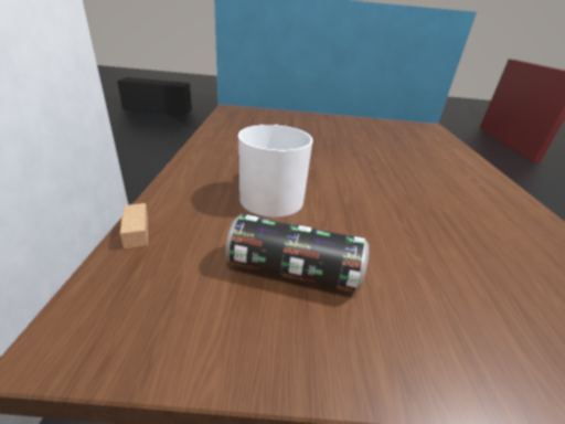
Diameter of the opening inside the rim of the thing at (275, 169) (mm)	91 mm
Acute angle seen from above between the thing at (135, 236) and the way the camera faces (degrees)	22°
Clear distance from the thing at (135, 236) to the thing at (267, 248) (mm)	97 mm
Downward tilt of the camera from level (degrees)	33°
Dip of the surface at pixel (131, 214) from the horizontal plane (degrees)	0°
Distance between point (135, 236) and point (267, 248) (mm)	150 mm
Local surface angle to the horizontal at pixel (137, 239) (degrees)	90°
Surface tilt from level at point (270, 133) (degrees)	89°
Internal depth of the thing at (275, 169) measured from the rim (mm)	92 mm
